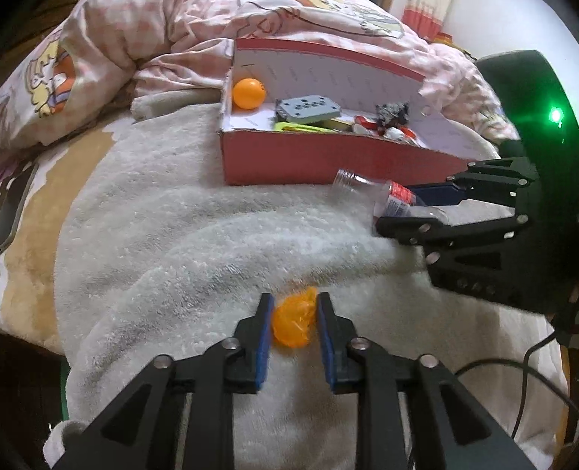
How far does the white blanket located at 183,258 sit from the orange ball located at 248,93 in inches? Reply in plain English.
Answer:
The distance is about 8.0 inches.
Depth of the red cardboard box located at 318,162 from the viewer in inches? Reply in plain English.
Answer:
The red cardboard box located at 318,162 sits about 6.4 inches away.
Straight-line distance, the red cardboard box located at 318,162 to the red label located at 400,194 in inches? Reply in plain English.
Answer:
~2.5 inches
If you measured straight from the point at 207,341 to the point at 325,141 with a ruler, what would you get in inches? Reply in plain English.
Answer:
Roughly 5.7 inches in a straight line.
Estimate depth: the white blanket located at 183,258. Give it in inches. Reply in plain English.
Answer:
4.7 inches or so.
Tell me how far into the scene the orange ball located at 248,93 sits, measured from the camera. Give it in inches. Reply in plain English.
Answer:
Around 8.8 inches.
What distance separates the point at 207,341 from the camera in inches? Reply in plain English.
Answer:
It's roughly 4.2 inches from the lens.
in the picture how much farther away the point at 120,112 is than the red label located at 400,194
Give it in inches. Reply in plain English.
Answer:
About 4.5 inches further away.
